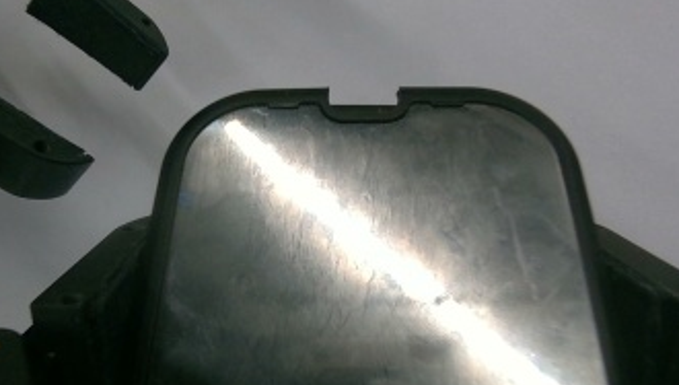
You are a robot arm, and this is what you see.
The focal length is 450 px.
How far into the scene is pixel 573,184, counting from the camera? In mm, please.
Around 76 mm.

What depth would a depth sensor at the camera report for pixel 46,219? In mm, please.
Around 171 mm.

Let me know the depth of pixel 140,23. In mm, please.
Around 145 mm.

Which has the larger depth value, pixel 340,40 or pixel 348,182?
Pixel 340,40.

